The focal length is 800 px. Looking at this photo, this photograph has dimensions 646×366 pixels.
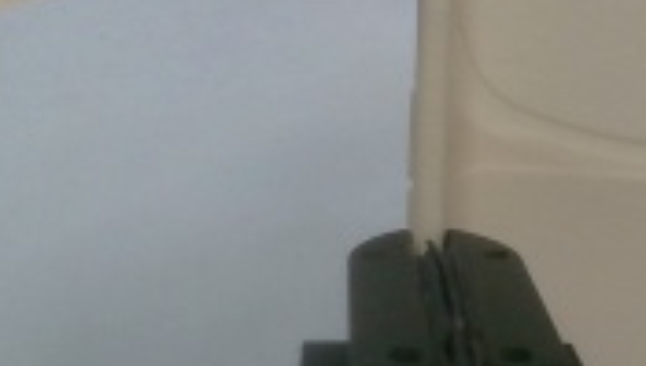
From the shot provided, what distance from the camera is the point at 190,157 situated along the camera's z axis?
30.1cm

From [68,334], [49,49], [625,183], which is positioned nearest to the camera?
[625,183]

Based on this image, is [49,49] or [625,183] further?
[49,49]

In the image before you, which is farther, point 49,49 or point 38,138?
point 49,49

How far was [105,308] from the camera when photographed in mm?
242

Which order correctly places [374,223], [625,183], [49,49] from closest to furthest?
[625,183] < [374,223] < [49,49]

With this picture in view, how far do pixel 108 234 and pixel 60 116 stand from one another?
0.07 meters

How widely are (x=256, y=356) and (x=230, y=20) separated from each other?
0.20m

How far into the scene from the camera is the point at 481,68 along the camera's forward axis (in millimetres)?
120

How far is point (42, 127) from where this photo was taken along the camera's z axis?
0.31 m

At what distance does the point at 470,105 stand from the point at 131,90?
0.772ft

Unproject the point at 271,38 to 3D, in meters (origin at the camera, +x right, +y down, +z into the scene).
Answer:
(-0.023, -0.064, 0.370)

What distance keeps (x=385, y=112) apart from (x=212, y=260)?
0.358 ft

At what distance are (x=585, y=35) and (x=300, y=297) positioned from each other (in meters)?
0.15

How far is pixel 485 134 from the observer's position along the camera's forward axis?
118 millimetres

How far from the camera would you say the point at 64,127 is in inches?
12.17

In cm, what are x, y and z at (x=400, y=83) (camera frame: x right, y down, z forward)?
(3.4, -4.3, 35.2)

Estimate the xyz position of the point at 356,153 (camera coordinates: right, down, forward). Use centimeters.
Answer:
(1.3, -1.1, 31.1)

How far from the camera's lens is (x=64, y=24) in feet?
1.20

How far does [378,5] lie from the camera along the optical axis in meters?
0.40

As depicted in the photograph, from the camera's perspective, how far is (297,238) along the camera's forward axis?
0.27 metres

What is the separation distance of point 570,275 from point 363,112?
0.23 m

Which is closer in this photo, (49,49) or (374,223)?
(374,223)
